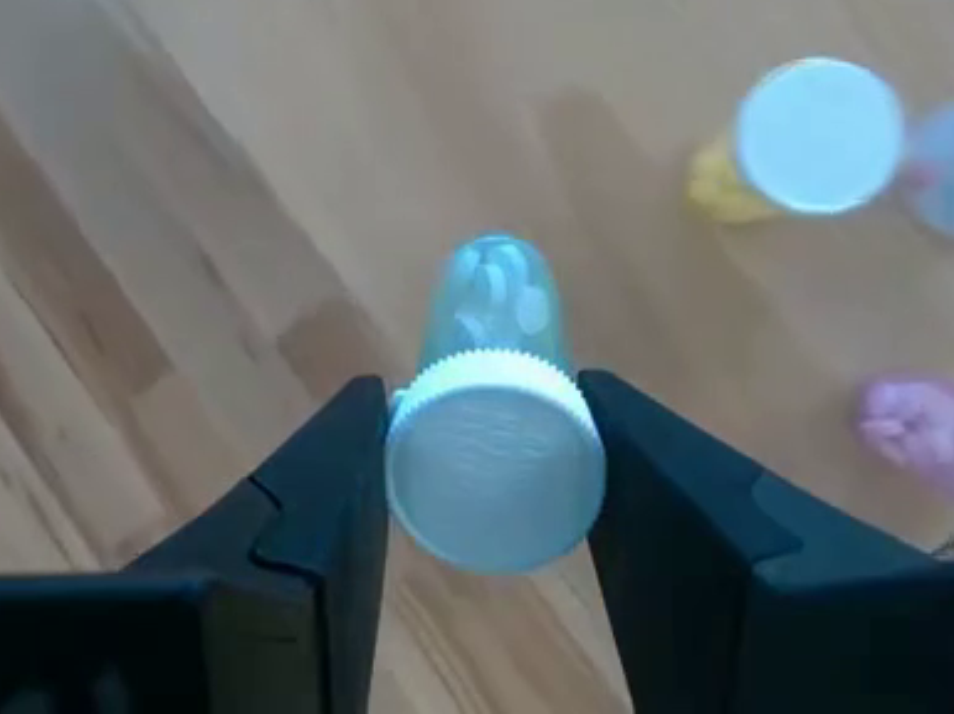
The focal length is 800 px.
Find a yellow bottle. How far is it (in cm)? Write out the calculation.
Pixel: (811, 142)
Edge pixels: (786, 65), (801, 212)
Apparent span = √((801 - 786)² + (212 - 65)²) = 148 px
Physical span ≈ 2.5 cm
Depth = focal length · physical span / apparent span = 800 · 2.5 / 148 = 13.5 cm
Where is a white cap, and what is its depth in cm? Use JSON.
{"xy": [495, 463], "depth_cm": 8.9}
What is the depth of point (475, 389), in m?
0.087
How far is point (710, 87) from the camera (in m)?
0.193
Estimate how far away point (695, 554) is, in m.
0.068
